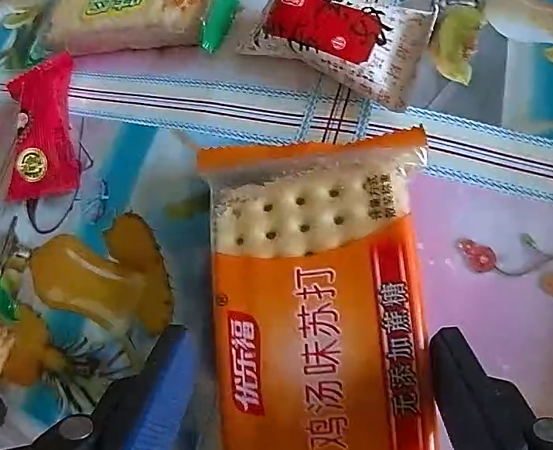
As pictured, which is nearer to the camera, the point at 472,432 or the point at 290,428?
the point at 472,432

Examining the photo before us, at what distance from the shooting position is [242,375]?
11.7 cm

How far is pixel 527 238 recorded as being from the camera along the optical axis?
0.428 feet

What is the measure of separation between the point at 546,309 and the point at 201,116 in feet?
0.45

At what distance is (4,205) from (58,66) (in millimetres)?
68

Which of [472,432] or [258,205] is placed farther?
[258,205]

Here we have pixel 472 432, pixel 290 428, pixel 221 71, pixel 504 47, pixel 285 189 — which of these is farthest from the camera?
pixel 221 71

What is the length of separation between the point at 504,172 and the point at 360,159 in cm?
5.1

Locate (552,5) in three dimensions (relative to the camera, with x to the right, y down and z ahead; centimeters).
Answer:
(10.9, -8.8, 15.2)

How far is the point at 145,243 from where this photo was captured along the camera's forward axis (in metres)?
0.17

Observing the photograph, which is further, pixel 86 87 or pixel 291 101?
pixel 86 87

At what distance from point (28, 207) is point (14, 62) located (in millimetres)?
101

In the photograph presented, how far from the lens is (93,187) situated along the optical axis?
0.18 meters

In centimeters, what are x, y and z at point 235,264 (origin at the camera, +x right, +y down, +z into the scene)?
(-1.1, 1.1, 12.6)

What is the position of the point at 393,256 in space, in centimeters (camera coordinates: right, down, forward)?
(2.9, 0.8, 11.7)

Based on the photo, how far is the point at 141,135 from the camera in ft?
0.60

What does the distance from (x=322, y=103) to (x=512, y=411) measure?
0.12 meters

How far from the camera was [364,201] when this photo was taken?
123 mm

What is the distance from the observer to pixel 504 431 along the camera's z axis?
0.236 feet

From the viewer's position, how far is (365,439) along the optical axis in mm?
104

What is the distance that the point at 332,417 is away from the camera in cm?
10.8

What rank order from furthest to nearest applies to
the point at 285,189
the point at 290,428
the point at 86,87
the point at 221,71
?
the point at 86,87, the point at 221,71, the point at 285,189, the point at 290,428

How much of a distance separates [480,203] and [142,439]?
0.12 meters
